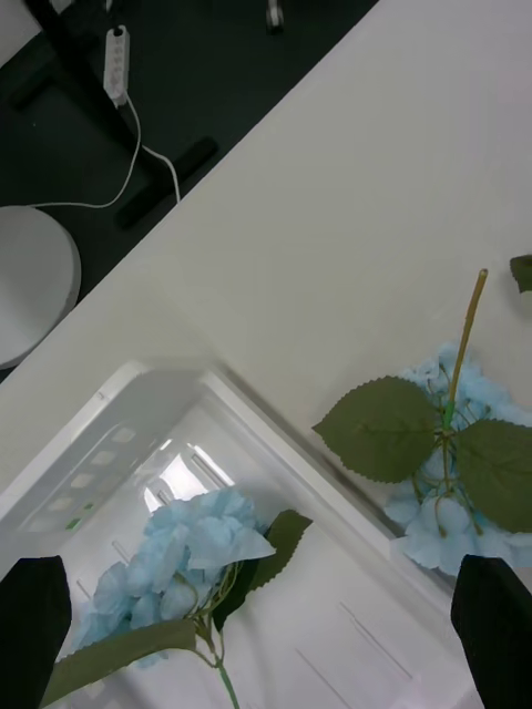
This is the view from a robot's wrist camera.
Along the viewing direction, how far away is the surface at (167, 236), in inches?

18.9 inches

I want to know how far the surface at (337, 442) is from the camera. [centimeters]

38.6 centimeters

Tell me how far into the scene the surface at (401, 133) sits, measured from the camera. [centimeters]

46.2 centimeters

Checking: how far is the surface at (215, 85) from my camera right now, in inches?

55.5 inches

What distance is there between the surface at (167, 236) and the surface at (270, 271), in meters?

0.126 meters

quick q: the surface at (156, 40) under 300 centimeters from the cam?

yes

